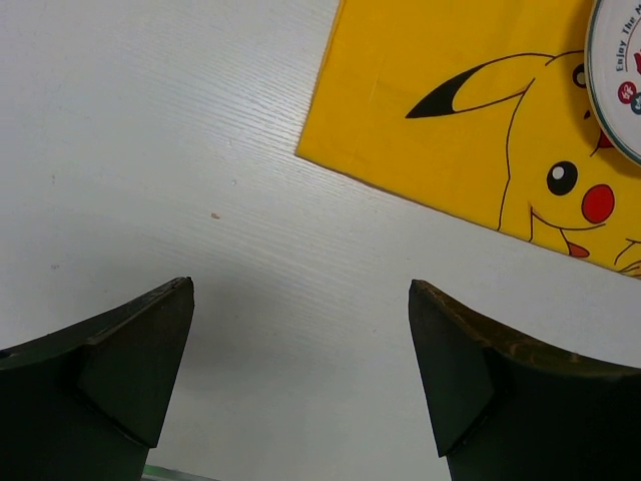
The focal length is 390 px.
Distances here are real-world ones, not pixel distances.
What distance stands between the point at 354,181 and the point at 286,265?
8.4 centimetres

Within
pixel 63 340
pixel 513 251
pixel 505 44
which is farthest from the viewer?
pixel 513 251

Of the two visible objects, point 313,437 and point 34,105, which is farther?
point 313,437

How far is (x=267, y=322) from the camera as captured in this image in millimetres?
314

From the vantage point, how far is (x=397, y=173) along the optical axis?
31.1 centimetres

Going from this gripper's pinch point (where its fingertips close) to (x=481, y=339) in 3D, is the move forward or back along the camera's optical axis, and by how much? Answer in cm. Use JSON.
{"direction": "back", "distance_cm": 6.2}

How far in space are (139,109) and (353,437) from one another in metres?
0.313

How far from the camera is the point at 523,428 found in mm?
68

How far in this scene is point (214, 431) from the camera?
0.319 meters

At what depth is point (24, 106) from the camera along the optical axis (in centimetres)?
26.8

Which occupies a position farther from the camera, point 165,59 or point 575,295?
point 575,295

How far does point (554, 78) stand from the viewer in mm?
320

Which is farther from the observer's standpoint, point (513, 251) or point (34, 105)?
point (513, 251)

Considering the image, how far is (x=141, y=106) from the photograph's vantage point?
0.915ft

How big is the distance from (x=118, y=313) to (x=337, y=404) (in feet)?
0.871

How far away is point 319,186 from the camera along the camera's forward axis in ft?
1.002

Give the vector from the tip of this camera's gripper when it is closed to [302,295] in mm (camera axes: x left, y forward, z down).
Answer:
(3, 165, 24)

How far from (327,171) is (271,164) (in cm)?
4.3

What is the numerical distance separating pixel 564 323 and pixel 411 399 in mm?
158

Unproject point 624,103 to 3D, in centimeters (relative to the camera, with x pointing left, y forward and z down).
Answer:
(-26.5, 33.0, -11.9)

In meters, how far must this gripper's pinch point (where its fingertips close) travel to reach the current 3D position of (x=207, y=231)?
0.167

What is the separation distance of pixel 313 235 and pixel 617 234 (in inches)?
10.86

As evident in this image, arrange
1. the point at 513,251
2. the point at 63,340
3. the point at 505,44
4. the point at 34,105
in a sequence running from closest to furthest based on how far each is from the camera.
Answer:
the point at 63,340 < the point at 34,105 < the point at 505,44 < the point at 513,251

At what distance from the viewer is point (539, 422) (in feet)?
0.205

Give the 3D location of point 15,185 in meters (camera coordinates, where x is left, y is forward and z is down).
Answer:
(0.209, 0.274, -0.041)

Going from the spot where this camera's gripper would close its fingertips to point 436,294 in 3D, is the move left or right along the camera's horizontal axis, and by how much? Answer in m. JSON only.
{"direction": "right", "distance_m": 0.044}

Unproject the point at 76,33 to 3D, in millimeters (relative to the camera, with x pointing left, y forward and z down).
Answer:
(162, 267, -145)
